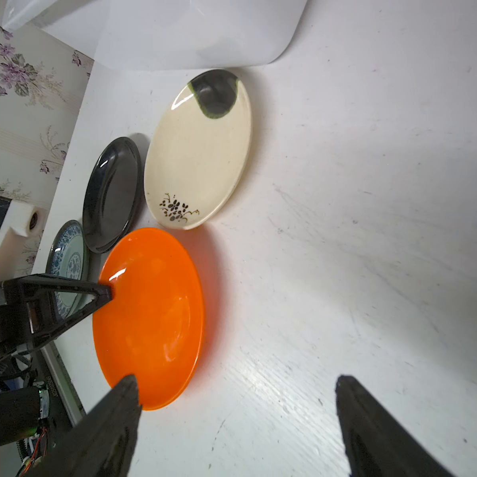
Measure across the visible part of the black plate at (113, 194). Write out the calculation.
Physical size ≈ 14.8 cm
Edge pixels: (97, 253), (128, 137)
Apparent size = √((128 − 97)² + (253 − 137)²) = 120 px
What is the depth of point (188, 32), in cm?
22.2
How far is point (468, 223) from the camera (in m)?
0.14
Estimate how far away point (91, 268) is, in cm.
39.5
